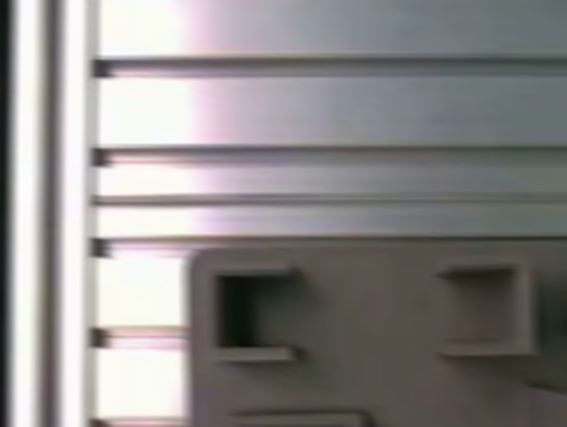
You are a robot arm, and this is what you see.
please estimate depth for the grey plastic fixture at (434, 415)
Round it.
Approx. 36 cm.
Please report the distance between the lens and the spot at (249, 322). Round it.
Approx. 37 cm.
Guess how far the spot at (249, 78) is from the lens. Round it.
Approx. 39 cm.
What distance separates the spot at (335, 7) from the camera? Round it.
Approx. 39 cm.
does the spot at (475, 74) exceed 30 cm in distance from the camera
Yes.
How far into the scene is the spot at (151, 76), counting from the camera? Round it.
Approx. 39 cm.
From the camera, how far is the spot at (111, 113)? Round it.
Approx. 39 cm.
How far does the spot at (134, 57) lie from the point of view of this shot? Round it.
Approx. 39 cm.
